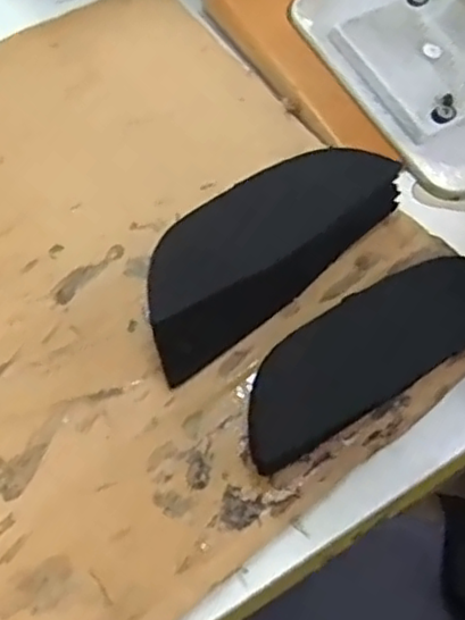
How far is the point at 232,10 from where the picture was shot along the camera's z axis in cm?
48.4

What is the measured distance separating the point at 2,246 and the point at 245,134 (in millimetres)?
158

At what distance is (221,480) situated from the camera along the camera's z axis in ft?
1.112

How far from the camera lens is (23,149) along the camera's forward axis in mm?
440

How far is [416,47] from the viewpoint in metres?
0.449

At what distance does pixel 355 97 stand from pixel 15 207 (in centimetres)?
21.4

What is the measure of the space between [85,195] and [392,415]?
210 millimetres

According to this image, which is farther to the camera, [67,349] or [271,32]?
[271,32]

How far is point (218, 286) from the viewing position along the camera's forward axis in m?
0.352

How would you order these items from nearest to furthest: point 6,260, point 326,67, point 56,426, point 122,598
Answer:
point 122,598 → point 56,426 → point 6,260 → point 326,67

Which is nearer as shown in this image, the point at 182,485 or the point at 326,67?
the point at 182,485

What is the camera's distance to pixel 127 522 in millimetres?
331

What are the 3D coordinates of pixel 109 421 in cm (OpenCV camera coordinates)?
(-5.7, 5.1, 35.3)

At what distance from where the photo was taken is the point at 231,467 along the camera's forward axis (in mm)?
341

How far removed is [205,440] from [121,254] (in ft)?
0.375

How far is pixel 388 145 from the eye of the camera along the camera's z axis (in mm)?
432

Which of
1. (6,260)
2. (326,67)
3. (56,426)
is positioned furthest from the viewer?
(326,67)

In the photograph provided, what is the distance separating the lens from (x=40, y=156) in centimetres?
43.8

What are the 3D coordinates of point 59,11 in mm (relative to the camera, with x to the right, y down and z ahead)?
(-120, -207, 497)

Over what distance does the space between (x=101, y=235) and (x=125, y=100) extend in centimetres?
10.6

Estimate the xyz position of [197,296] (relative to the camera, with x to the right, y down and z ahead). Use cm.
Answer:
(-1.6, -0.7, 34.8)

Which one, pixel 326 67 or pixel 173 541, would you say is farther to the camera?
pixel 326 67

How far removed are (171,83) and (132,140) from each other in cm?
5.3
